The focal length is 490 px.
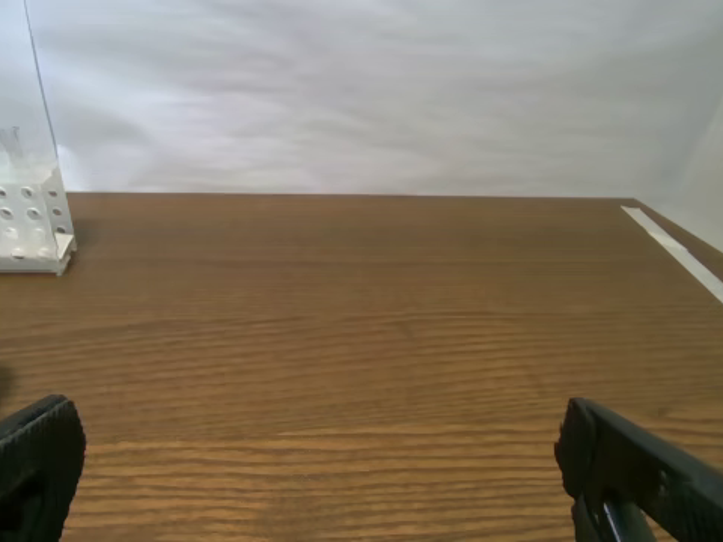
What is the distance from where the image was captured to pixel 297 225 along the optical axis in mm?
553

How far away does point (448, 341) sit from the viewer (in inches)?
15.91

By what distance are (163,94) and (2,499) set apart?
0.547 m

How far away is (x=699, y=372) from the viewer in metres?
0.407

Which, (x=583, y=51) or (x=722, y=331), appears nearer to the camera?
(x=722, y=331)

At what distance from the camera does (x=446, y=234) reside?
57.3cm

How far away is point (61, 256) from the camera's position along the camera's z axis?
0.416 meters

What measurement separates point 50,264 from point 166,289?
10.6 centimetres

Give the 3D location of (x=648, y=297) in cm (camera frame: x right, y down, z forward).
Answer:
(27.8, 2.6, 49.9)

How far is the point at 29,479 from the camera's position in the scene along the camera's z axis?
7.5 centimetres

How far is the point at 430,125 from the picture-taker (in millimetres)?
615

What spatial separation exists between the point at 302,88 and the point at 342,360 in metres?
0.343

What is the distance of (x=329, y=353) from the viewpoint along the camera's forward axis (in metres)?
0.374

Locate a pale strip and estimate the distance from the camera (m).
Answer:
(713, 286), 0.532 m

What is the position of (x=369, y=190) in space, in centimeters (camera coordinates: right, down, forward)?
(0.9, -10.5, 64.7)

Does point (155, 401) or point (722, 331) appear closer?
point (155, 401)

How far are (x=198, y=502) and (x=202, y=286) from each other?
0.692ft

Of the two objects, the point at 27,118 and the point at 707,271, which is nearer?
the point at 27,118
